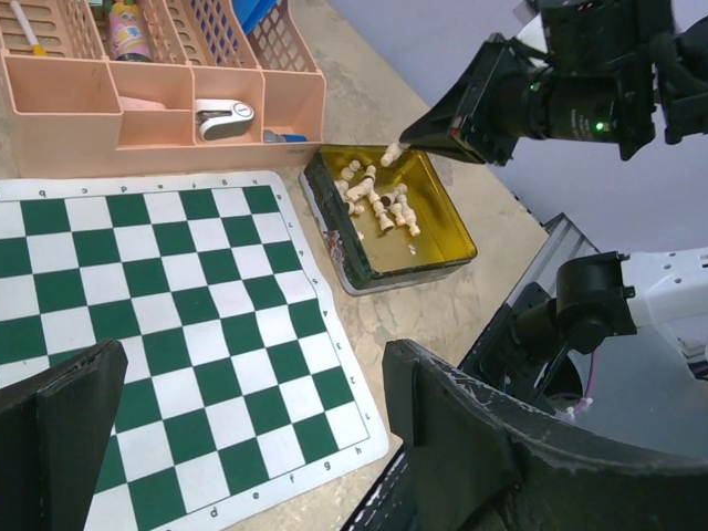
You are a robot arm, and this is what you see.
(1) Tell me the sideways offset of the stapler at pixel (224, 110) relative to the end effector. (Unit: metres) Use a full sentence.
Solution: I need to move sideways to line up with the stapler at pixel (224, 110), and the move is 0.058m to the left.
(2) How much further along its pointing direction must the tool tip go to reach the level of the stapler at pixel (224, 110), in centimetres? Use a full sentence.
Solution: The axial distance from the jaws to the stapler at pixel (224, 110) is 39.1cm.
